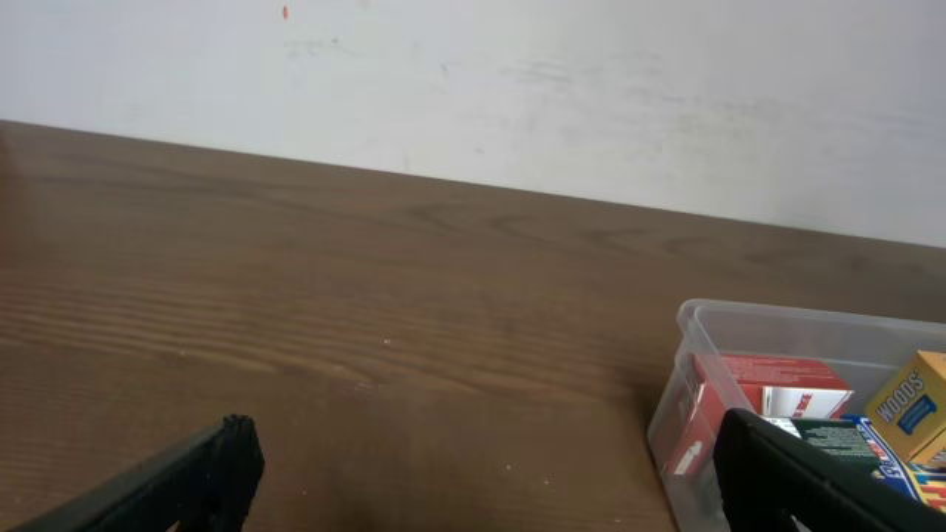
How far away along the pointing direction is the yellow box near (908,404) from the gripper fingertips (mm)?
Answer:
~150 mm
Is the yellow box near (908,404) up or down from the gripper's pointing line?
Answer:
Down
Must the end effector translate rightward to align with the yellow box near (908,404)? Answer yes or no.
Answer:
Yes
